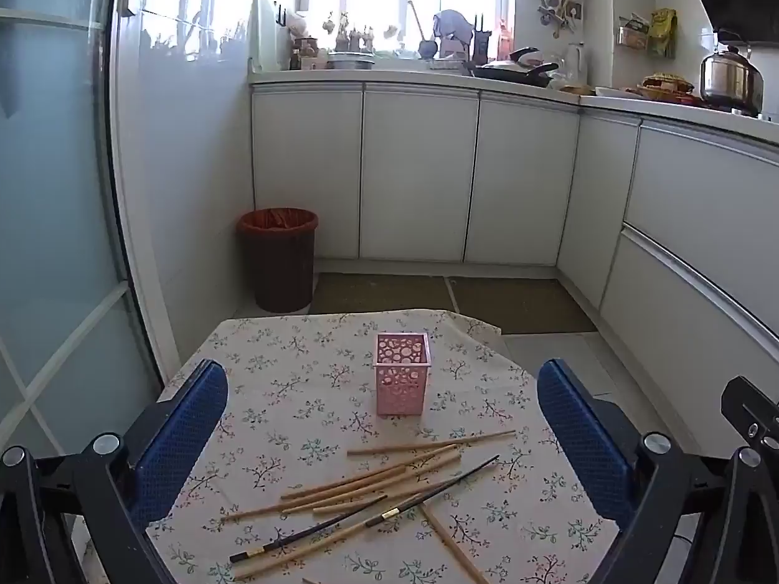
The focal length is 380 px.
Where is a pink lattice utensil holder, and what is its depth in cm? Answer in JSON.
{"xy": [396, 391], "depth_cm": 51.4}
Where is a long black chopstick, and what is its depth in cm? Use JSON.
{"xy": [299, 535], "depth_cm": 33.8}
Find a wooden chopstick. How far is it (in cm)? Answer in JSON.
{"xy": [472, 439], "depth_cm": 48.8}
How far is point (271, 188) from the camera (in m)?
1.373
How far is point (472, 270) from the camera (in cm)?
152.9
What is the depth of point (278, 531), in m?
0.342
